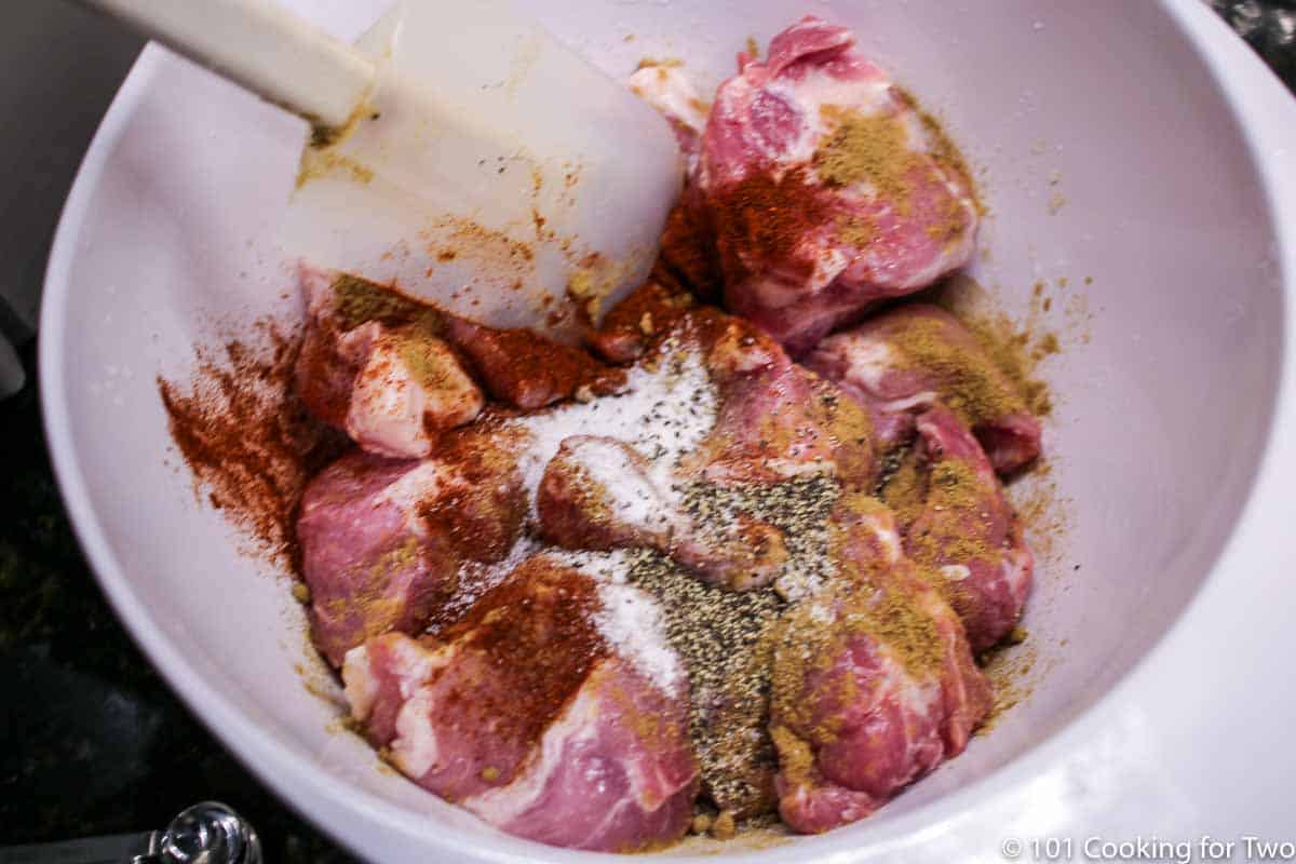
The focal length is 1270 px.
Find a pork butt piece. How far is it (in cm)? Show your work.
Location: (537, 716)
Opposite edges: (361, 647), (694, 781)
Span in pixels = √((694 - 361)² + (781 - 647)²) = 359 px
True span ≈ 8.7 cm
Depth = focal length × true span / span in pixels = 1270 × 8.7 / 359 = 30.8 cm
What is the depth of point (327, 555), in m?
0.335
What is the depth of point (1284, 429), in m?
0.286
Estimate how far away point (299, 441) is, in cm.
36.3
